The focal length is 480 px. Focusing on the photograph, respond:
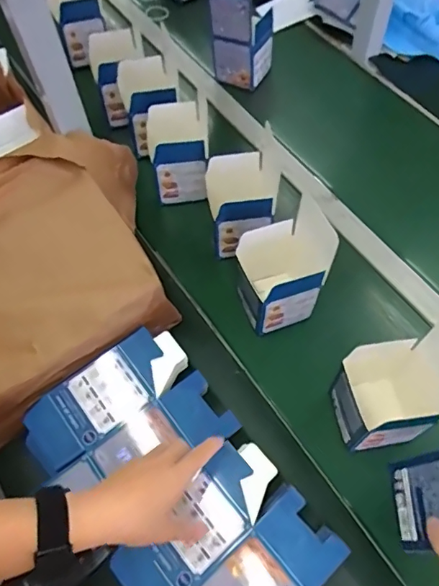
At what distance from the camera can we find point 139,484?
1.348 feet

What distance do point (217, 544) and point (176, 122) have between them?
1.833 ft

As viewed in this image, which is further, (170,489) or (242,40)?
(242,40)

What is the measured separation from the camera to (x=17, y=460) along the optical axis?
60.1 centimetres

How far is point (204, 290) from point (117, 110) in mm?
334

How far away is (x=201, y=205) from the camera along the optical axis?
2.506 ft

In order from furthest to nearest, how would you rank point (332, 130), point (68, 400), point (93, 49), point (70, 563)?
1. point (332, 130)
2. point (93, 49)
3. point (68, 400)
4. point (70, 563)

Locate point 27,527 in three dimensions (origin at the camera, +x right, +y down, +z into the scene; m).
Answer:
(-0.139, 0.170, 0.352)

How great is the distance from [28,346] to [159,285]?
161mm

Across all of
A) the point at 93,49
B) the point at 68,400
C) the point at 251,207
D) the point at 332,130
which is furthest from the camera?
the point at 332,130

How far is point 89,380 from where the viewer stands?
541mm

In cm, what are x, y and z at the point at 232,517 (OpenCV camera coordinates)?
(1.4, 25.3, 54.0)

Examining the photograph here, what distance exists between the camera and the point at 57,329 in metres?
0.55

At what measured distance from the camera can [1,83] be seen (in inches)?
30.68

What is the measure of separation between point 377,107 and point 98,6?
20.92 inches

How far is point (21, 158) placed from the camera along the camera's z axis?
63.1 cm

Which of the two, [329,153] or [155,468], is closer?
[155,468]

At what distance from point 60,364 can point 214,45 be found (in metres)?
0.61

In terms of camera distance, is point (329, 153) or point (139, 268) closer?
point (139, 268)

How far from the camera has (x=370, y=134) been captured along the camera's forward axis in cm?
92.5

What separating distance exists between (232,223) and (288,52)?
1.573 ft

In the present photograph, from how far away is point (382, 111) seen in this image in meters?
0.90

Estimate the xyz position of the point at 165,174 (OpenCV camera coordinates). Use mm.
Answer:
(-80, -174, 705)
